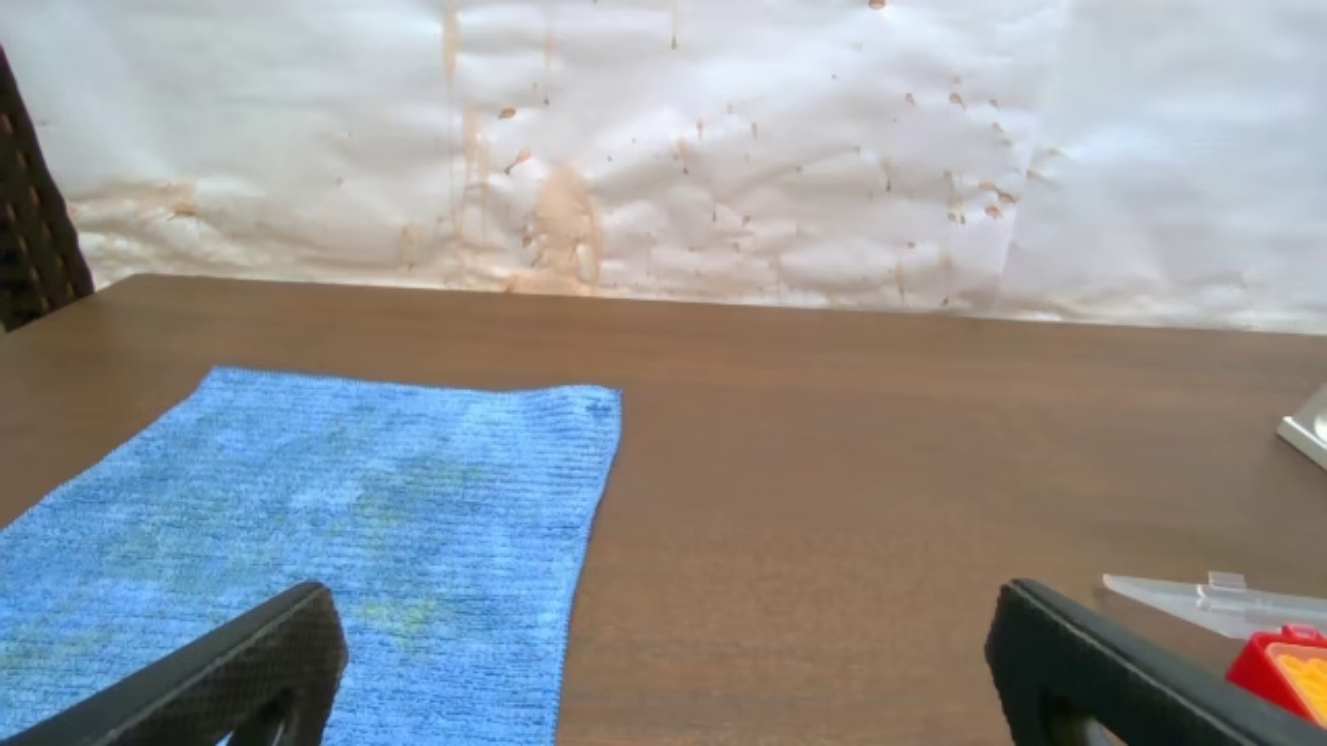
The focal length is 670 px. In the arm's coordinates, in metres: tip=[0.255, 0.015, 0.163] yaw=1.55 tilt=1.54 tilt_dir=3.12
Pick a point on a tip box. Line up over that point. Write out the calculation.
Tip box: pixel (1292, 668)
Going straight down, the gripper lands: below the image
Error right in the image ≈ 0.215 m
Error up in the image ≈ 0.097 m
Image right, in the arm's axes = (cos(yaw), sin(yaw)) = (cos(1.55), sin(1.55)) = (0.021, 1.000)
Image up, in the arm's axes = (-sin(yaw), cos(yaw)) = (-1.000, 0.021)
Move = error right × image right + error up × image up = 0.215 × (0.021, 1.000) + 0.097 × (-1.000, 0.021) = (-0.092, 0.217) m
New position = tip + move = (0.255, 0.015) + (-0.092, 0.217) = (0.163, 0.232) m
Distance to move = √((-0.092)² + 0.217²) = 0.236 m
Lined up to begin with (within 0.02 m)? 0.236 ≥ 0.02, so no
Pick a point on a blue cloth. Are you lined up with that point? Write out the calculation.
Blue cloth: pixel (312, 527)
Going straight down, the gripper lands: below the image
Error right in the image ≈ -0.180 m
Error up in the image ≈ 0.184 m
Image right, in the arm's axes = (cos(yaw), sin(yaw)) = (cos(1.55), sin(1.55)) = (0.021, 1.000)
Image up, in the arm's axes = (-sin(yaw), cos(yaw)) = (-1.000, 0.021)
Move = error right × image right + error up × image up = -0.180 × (0.021, 1.000) + 0.184 × (-1.000, 0.021) = (-0.188, -0.176) m
New position = tip + move = (0.255, 0.015) + (-0.188, -0.176) = (0.067, -0.161) m
Distance to move = √((-0.188)² + (-0.176)²) = 0.258 m
Lined up (within 0.02 m)? 0.258 ≥ 0.02, so no
